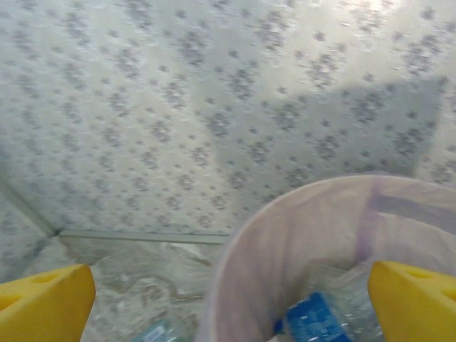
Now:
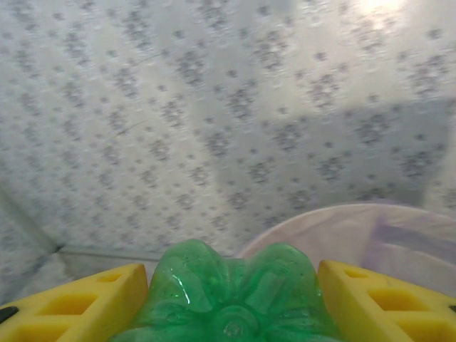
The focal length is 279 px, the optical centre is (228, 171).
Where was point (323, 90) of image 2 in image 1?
[321, 70]
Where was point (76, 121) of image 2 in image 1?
[76, 103]
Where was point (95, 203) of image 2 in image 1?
[94, 186]
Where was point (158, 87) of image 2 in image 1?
[160, 68]
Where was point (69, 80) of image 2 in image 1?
[69, 61]
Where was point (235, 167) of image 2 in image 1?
[235, 147]
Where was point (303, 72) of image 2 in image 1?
[302, 52]
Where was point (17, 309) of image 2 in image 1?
on the gripper
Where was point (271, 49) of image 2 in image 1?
[272, 29]
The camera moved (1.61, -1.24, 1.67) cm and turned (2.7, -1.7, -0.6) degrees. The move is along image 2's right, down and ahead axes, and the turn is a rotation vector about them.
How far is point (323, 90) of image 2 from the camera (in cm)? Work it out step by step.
In image 1: (321, 70)
Lens distortion: small
Without the rotation = (321, 70) rotated by (-2.7, 1.7, 0.6) degrees = (330, 85)
Disparity in x = 330 - 323 = 7 px, too small to triangulate
Depth: about 36.4 cm
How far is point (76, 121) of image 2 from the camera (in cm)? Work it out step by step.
In image 1: (76, 103)
Lens distortion: small
Without the rotation = (76, 103) rotated by (-2.7, 1.7, 0.6) degrees = (89, 116)
Disparity in x = 89 - 76 = 13 px
Pixels from centre = 89 - 228 = -139 px
Depth = (focal length * move right - pixels from centre * move ahead) / disparity = (279 * 1.61 - (-139) * 1.67) / 13 = (449.19 - (-232.13)) / 13 = 681.32 / 13 = 52.4 cm
